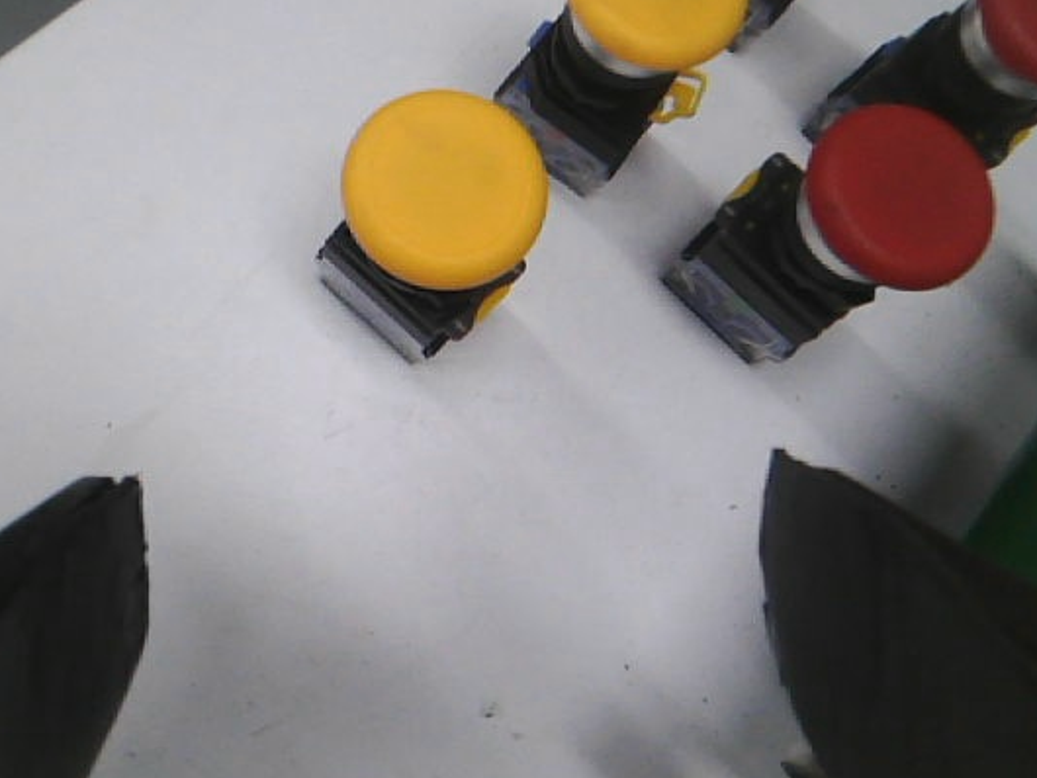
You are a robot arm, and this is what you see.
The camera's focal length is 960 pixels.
To place a cup beside the yellow button at (445, 180) on the side away from the red button at (902, 202), should it go right or left of the yellow button at (445, 180) in the image?
Answer: Left.
Would the horizontal pixel coordinate of the centre be smaller than that of the red button at (902, 202)?
Answer: Yes.
